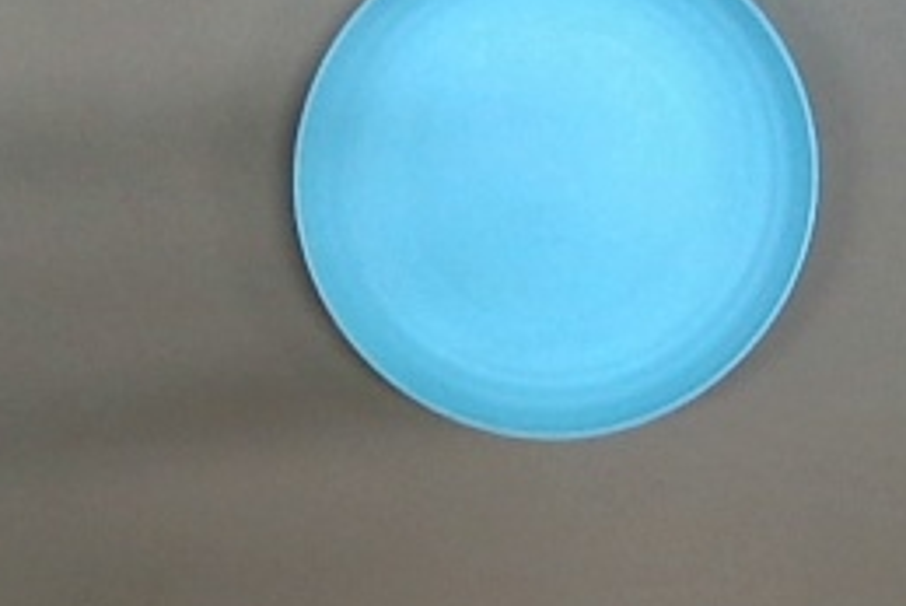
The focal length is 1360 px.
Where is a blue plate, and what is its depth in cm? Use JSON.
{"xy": [554, 180], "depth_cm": 53.0}
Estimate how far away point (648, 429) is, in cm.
56.3
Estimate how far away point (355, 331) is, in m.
0.54
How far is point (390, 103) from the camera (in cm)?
52.1
